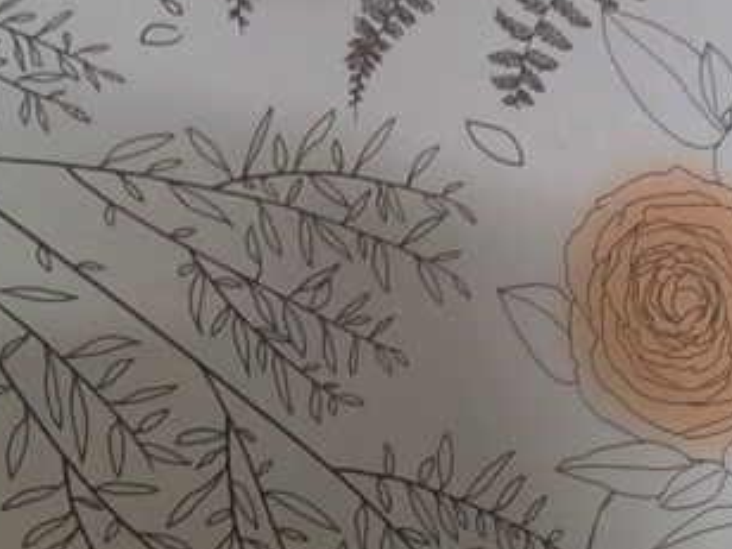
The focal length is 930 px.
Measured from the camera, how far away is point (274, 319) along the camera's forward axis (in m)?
0.118

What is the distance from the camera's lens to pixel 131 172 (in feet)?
0.388

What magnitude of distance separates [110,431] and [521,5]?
0.269ft

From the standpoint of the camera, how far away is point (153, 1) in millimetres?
124

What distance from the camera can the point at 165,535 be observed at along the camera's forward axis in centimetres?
10.9

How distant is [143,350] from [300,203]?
28mm

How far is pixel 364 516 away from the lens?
11.4cm

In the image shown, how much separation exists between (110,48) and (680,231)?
0.082 meters

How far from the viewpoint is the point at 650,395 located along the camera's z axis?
0.127 metres

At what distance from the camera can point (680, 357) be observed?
129 millimetres

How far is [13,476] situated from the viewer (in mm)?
107

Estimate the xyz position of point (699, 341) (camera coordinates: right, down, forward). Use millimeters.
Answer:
(48, 10, 130)

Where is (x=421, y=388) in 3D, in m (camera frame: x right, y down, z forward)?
(0.007, 0.015, 0.120)

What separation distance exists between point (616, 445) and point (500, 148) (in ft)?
0.144

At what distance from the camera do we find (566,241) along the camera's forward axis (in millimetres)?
129

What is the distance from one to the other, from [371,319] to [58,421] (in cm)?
4.1

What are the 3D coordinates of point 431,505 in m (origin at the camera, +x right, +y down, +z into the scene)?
(0.008, 0.030, 0.117)
